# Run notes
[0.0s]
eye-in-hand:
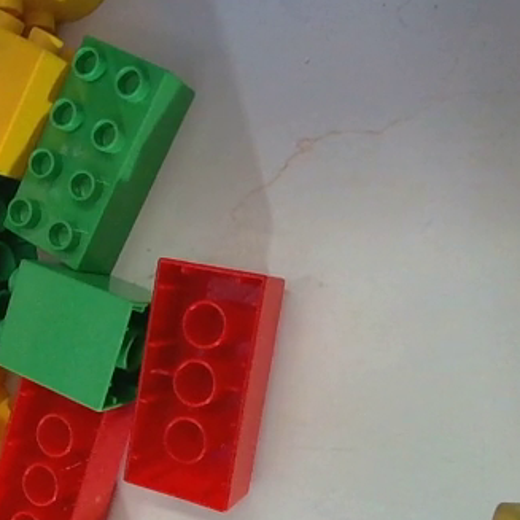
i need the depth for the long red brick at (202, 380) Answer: 171 millimeters
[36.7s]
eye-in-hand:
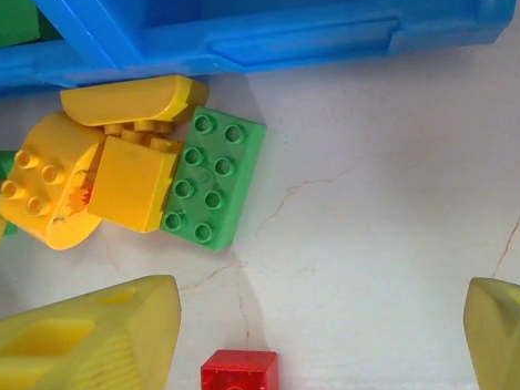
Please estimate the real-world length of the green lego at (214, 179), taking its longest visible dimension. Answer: 62 millimeters
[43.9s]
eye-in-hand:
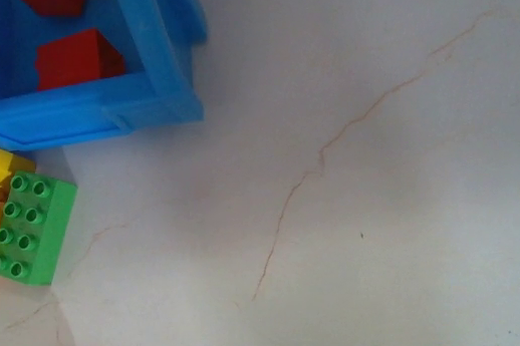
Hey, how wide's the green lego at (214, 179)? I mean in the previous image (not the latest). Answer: 35 millimeters
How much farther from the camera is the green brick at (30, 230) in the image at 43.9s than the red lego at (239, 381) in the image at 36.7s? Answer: 30 millimeters
